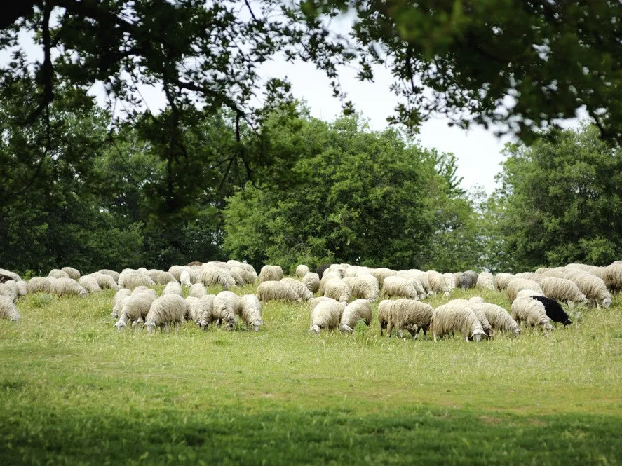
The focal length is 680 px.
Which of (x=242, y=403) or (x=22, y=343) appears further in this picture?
(x=22, y=343)

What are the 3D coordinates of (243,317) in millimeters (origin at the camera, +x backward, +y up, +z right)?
(-21108, -2594, -2075)

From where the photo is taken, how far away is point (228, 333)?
1956cm

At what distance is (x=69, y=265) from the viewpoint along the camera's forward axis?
53.7 metres

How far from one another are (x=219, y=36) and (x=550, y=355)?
35.8 ft

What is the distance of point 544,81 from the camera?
534 cm

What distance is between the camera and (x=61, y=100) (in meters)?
12.1

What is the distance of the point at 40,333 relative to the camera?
18.1m

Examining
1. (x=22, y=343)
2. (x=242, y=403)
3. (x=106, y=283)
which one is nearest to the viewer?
(x=242, y=403)

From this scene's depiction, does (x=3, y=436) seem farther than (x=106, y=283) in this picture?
No

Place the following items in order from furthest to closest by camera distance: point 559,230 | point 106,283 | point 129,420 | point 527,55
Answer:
point 559,230 → point 106,283 → point 129,420 → point 527,55

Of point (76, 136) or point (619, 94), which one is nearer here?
point (619, 94)

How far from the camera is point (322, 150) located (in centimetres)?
1209

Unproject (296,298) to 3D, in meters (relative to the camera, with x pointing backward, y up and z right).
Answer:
(-25.36, -2.42, -0.52)

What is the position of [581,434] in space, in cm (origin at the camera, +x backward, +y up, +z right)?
(-824, -242, 326)

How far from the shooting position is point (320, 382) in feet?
41.4

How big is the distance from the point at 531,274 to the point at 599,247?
2368 cm

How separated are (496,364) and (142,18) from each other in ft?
34.5

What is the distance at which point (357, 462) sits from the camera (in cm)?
675

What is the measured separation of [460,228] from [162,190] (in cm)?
5531

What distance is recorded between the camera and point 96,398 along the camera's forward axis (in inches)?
401

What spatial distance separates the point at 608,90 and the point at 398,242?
43.5 m

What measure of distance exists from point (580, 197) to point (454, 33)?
51.0 metres
